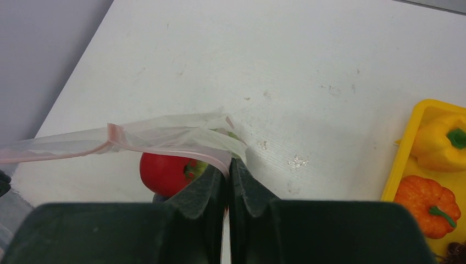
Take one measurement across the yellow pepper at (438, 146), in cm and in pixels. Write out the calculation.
True span ≈ 7.5 cm
Opposite edges: (438, 116), (438, 171)
Apparent span = 171 − 116 = 55 px
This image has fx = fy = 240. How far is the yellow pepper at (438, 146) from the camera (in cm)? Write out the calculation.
Distance from the camera = focal length × true span ÷ apparent span = 240 × 7.5 ÷ 55 = 32.7 cm
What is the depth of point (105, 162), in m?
0.52
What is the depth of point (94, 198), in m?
0.50
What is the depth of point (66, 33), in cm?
56.7
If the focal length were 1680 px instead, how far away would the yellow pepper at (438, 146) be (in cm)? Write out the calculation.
Distance from the camera = focal length × true span ÷ apparent span = 1680 × 7.5 ÷ 55 = 229.1 cm
